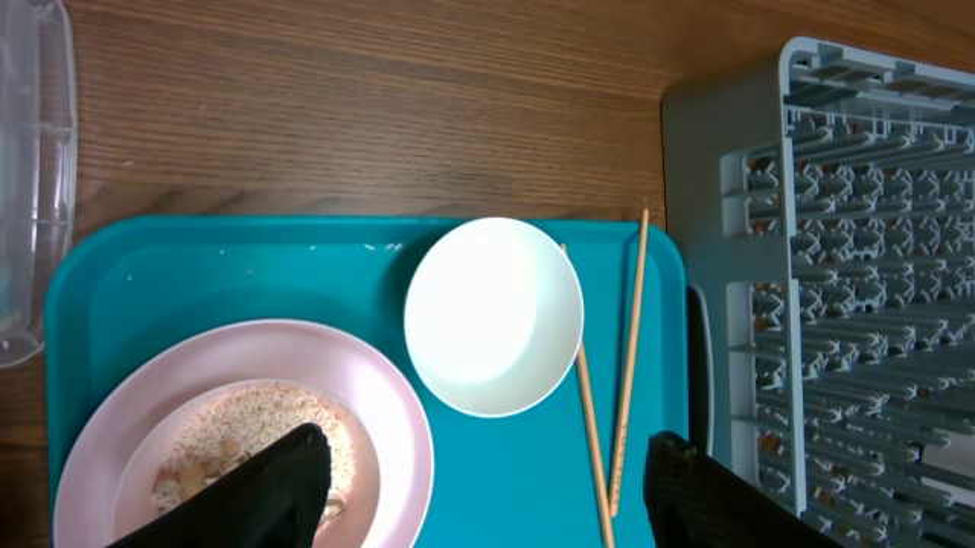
In image terms, the vertical direction the pale pink plate located at <268, 349> must move to reach the small pink bowl located at <354, 525> is down.
From the camera's view, the hand is located, with respect to the pale pink plate located at <268, 349>, on the right.
To come in line with the gripper, the small pink bowl located at <354, 525> has to travel across the image to the right.
